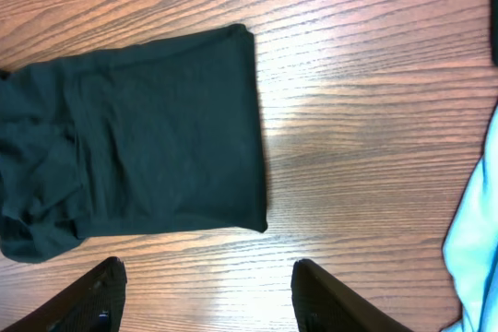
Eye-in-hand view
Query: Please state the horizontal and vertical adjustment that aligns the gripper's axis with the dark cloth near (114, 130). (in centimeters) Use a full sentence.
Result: The alignment correction needed for the dark cloth near (114, 130) in the tool frame is 11.1 cm left and 3.9 cm down.
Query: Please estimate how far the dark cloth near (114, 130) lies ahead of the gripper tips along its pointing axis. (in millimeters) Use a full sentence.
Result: Moving straight along its axis, the tool tip reaches the level of the dark cloth near (114, 130) after 265 mm.
